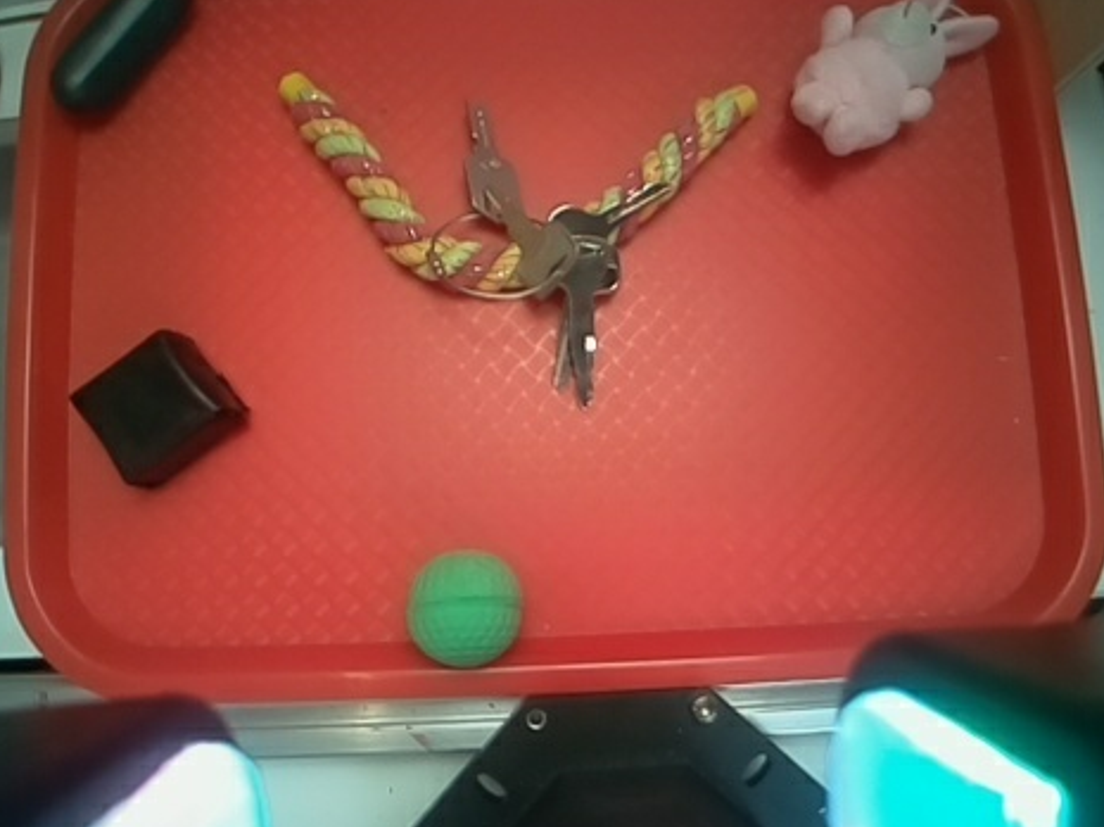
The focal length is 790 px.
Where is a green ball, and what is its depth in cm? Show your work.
Position in the image: (466, 607)
Edge pixels: (407, 609), (521, 609)
Size in the image = 521 - 407 = 114 px
Physical size: about 3.9 cm
Distance from the camera = focal length * physical size / size in the image = 790 * 3.9 / 114 = 27.0 cm
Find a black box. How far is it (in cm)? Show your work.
Position in the image: (157, 402)
Edge pixels: (105, 448), (215, 368)
Size in the image = sqrt((215 - 105)^2 + (448 - 368)^2) = 136 px
Physical size: about 4.9 cm
Distance from the camera = focal length * physical size / size in the image = 790 * 4.9 / 136 = 28.5 cm
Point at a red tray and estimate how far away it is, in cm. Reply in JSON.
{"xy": [1071, 364], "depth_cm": 29.2}
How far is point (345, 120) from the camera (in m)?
0.29
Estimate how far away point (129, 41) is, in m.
0.29
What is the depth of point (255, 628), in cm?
29.2
